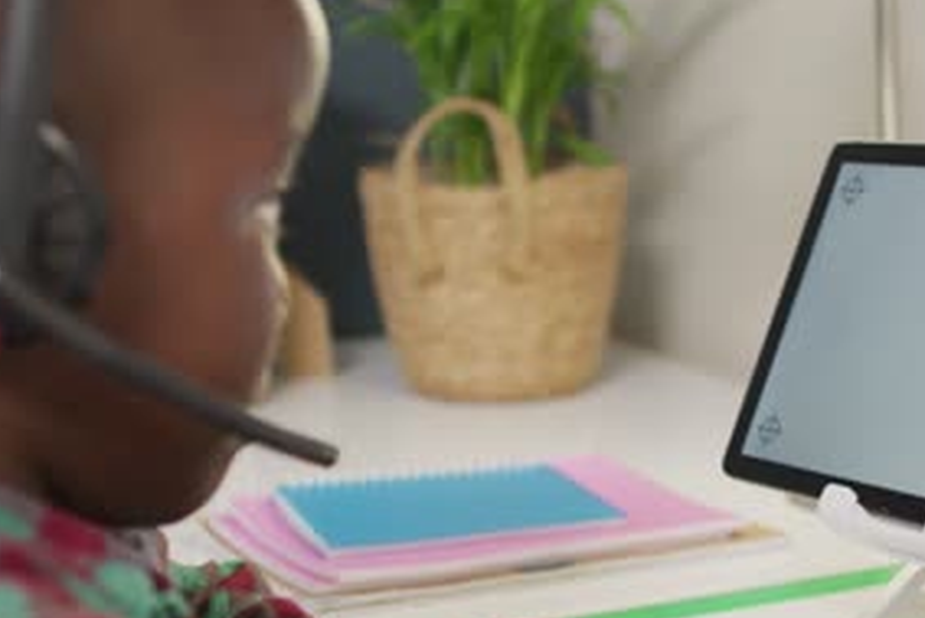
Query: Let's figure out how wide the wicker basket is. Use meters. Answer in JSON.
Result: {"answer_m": 0.21}
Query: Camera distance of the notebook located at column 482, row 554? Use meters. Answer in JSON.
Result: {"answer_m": 1.50}
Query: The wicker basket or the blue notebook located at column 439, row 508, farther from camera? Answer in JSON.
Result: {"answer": "wicker basket"}
